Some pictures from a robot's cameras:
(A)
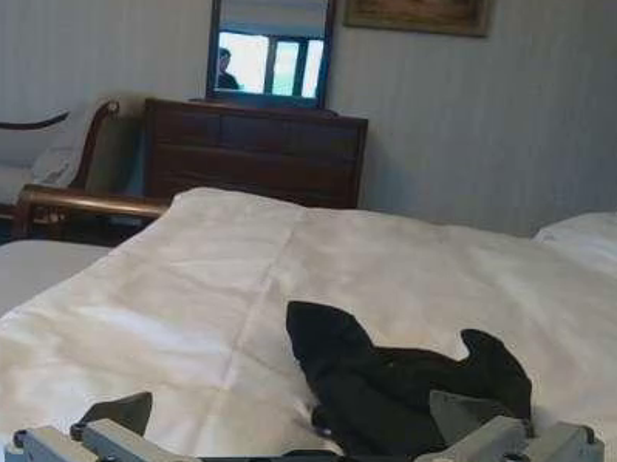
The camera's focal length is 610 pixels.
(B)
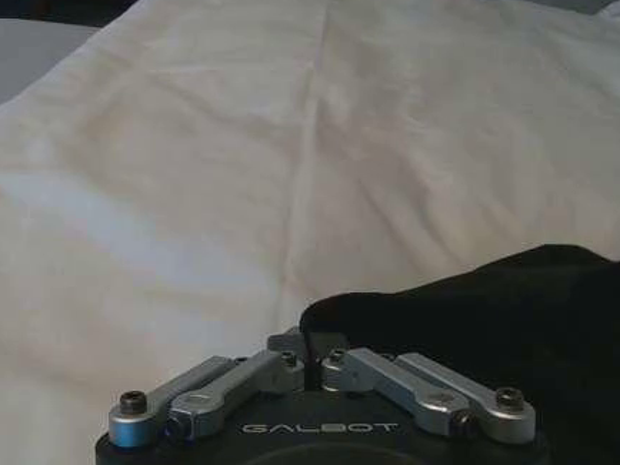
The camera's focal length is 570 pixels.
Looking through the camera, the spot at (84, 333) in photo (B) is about 0.9 ft away.
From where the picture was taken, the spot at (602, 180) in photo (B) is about 1.6 ft away.
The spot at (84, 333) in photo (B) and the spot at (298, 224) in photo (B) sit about 0.5 ft from each other.
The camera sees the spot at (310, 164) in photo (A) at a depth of 10.5 ft.
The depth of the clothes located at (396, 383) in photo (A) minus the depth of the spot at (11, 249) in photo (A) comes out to -3.5 ft.
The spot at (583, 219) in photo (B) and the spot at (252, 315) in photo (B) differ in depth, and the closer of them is the spot at (252, 315) in photo (B).
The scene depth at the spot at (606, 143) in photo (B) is 1.9 ft.
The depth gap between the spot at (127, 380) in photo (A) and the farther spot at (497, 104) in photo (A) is 10.1 ft.
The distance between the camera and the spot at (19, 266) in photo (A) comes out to 4.6 ft.
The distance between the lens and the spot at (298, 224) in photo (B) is 1.1 ft.
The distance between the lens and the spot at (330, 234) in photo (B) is 1.1 ft.
